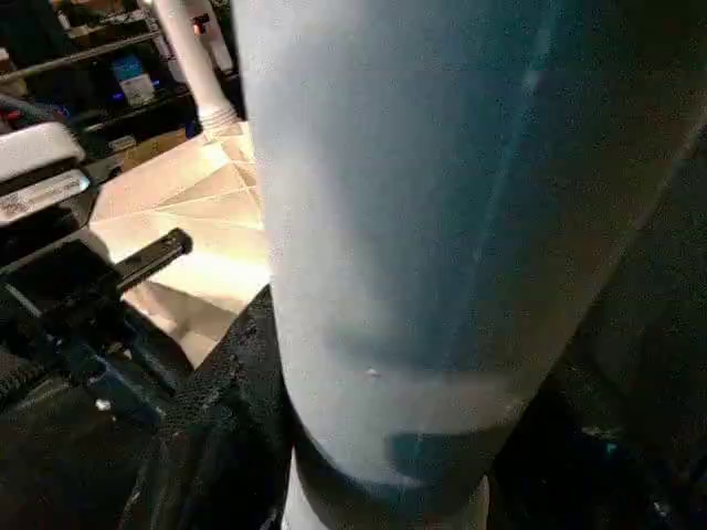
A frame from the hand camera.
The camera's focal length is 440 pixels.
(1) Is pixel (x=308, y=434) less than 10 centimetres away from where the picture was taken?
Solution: Yes
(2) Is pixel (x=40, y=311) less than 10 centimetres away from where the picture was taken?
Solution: No
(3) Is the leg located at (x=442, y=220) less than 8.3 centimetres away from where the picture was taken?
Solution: Yes
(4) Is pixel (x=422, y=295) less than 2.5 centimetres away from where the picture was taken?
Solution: No
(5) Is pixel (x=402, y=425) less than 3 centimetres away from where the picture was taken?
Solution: No
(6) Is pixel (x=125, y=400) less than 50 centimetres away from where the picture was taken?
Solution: Yes
